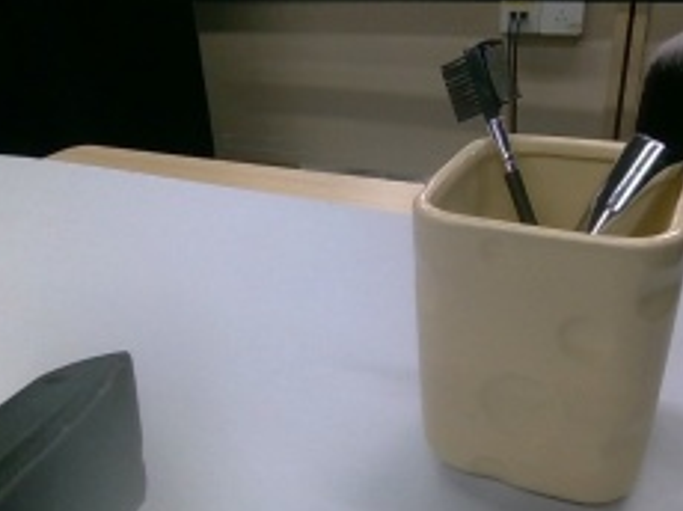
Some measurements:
Operator: If every pixel's y is replaced by the image height minus y, which side of the cream square cup at pixel column 553, row 325 does the fluffy makeup brush at pixel column 678, row 117 land on, left or right?
(A) right (B) left
Robot: A
Operator: Cutting a strip off one side of this photo to lose the small comb brush at pixel column 488, row 105 but keep the fluffy makeup brush at pixel column 678, row 117, which side should I cut, right or left?
(A) left (B) right
Robot: A
Operator: To grab the small comb brush at pixel column 488, row 105, should the gripper move toward the right or left side of the image?
(A) right (B) left
Robot: A
